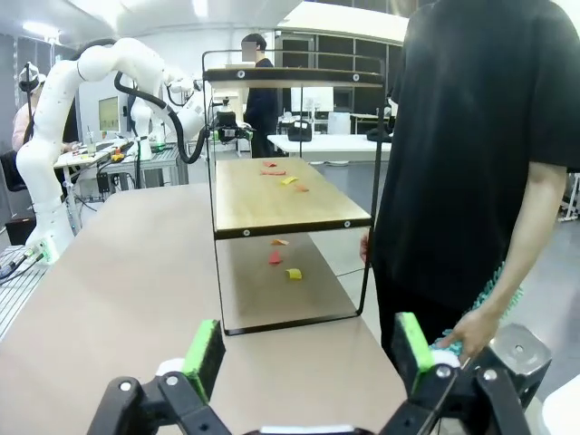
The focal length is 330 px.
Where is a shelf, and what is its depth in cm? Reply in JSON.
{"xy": [282, 194], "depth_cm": 51.1}
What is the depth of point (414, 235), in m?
0.59
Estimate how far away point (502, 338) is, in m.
0.94
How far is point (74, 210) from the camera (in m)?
2.22
